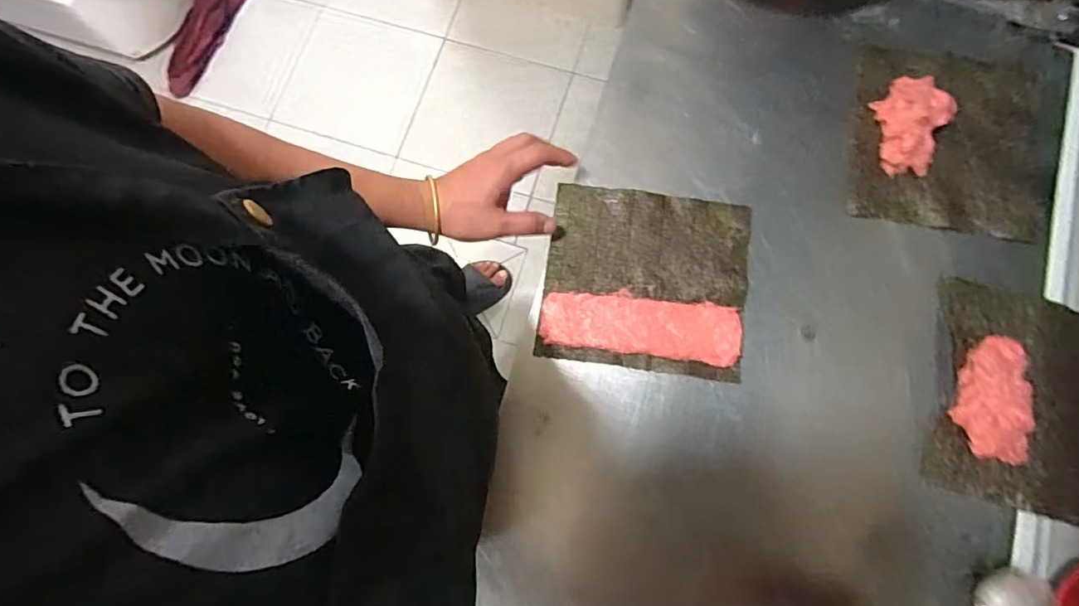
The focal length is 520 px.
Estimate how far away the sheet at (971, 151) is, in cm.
55.6
